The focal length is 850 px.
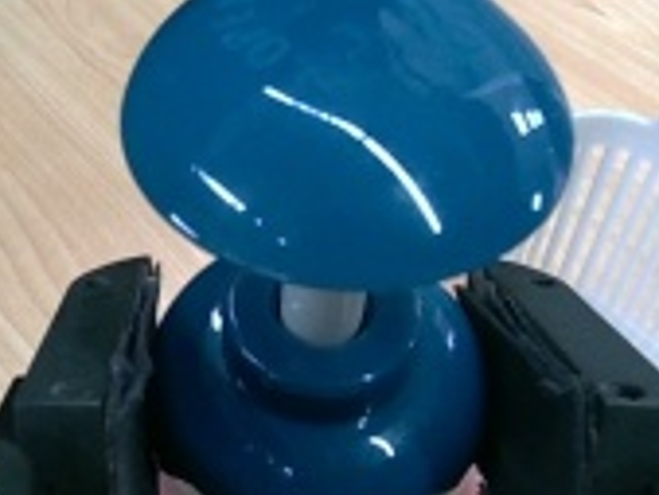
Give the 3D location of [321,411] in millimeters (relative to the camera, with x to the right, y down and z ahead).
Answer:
(-1, 15, 78)

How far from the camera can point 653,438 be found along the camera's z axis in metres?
0.07

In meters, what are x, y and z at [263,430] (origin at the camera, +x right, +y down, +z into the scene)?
(-0.006, 0.017, 0.079)

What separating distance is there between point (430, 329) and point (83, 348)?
0.04m

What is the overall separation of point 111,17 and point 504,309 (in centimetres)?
44.4

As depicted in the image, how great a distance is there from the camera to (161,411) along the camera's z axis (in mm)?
85

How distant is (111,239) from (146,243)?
17 mm

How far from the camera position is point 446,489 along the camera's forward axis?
8.4cm

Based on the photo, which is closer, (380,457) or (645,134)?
(380,457)

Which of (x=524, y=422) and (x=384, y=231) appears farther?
(x=524, y=422)

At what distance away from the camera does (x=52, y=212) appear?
38.8 cm

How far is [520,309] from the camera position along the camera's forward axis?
0.304 ft

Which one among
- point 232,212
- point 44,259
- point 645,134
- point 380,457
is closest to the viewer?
point 232,212

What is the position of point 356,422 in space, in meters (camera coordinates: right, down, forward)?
(0.002, 0.016, 0.080)

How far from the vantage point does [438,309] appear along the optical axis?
9.0cm

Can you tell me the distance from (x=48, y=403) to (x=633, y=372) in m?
0.05

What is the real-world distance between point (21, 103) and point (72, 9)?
8.4 centimetres

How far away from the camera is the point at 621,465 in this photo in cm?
7.5

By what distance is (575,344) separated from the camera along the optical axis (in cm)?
8.4

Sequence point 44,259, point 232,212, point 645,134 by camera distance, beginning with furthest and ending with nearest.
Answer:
point 44,259 → point 645,134 → point 232,212

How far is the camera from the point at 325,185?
0.187 ft

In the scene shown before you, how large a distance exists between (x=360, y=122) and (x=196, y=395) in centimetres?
3.7

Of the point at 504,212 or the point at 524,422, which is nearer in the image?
the point at 504,212
